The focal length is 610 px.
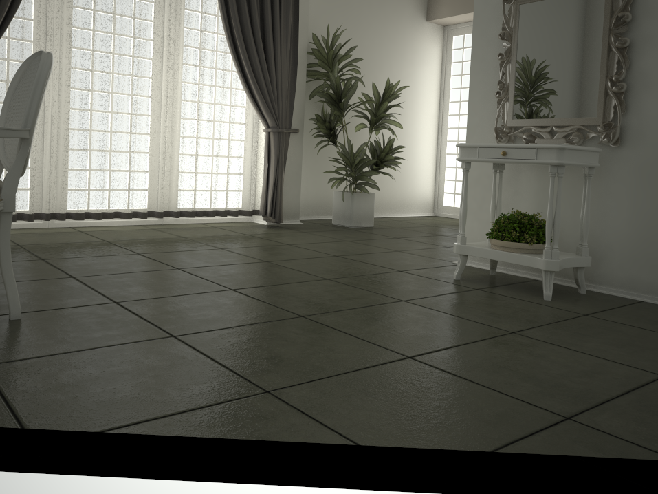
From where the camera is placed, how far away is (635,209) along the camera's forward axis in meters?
3.30

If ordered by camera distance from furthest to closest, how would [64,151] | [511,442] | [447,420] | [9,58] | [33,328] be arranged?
1. [64,151]
2. [9,58]
3. [33,328]
4. [447,420]
5. [511,442]

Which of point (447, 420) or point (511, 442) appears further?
point (447, 420)

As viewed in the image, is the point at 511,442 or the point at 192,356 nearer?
the point at 511,442

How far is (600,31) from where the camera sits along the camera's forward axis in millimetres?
3297

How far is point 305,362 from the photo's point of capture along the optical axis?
2.03m

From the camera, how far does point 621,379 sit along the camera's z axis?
2033mm

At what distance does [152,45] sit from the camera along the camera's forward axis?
496cm

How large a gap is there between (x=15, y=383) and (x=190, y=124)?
3.89 m

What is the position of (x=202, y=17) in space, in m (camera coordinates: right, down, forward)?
(-1.13, -2.03, 5.23)

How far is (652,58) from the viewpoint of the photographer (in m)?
3.16

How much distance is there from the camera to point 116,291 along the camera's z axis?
2897mm

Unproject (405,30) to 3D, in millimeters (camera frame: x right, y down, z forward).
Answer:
(948, -2676, 7328)

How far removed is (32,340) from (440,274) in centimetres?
237

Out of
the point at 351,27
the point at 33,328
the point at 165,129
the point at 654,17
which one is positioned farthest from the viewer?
the point at 351,27

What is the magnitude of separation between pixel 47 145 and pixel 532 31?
3.62 metres

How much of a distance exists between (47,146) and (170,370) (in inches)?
135

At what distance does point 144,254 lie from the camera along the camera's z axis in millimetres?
3944

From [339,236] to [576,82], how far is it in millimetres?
2535

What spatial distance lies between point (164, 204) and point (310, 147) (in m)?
1.95

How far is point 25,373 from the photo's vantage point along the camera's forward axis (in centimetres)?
181

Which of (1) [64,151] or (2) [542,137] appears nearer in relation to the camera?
(2) [542,137]

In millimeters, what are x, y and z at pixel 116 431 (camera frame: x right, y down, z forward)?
(-504, 435, 1480)
